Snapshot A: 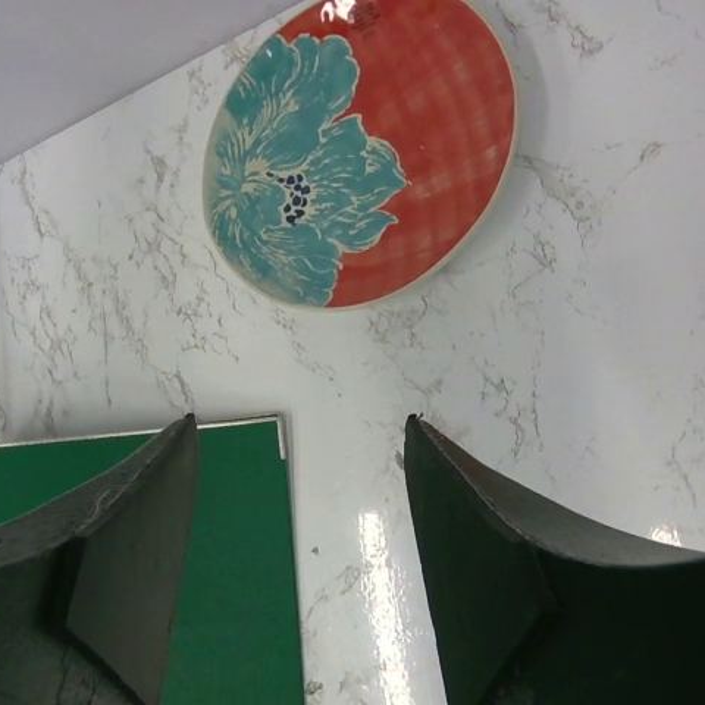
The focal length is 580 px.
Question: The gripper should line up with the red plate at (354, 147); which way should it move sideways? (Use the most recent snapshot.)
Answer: Right.

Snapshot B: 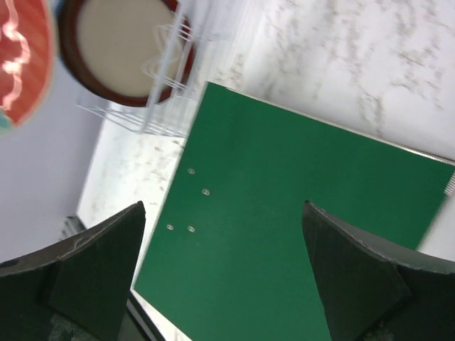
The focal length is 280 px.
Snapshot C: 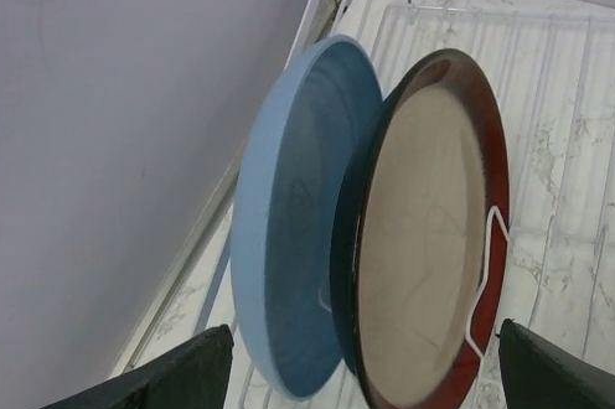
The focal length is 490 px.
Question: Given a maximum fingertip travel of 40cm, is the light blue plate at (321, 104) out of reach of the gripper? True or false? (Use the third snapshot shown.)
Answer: False.

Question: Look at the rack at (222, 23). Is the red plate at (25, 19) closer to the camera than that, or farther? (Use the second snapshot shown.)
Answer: Closer.

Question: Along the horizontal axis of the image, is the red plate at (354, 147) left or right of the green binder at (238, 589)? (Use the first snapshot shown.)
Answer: Right.

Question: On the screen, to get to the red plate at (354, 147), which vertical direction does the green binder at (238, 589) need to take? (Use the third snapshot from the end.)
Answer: Up.

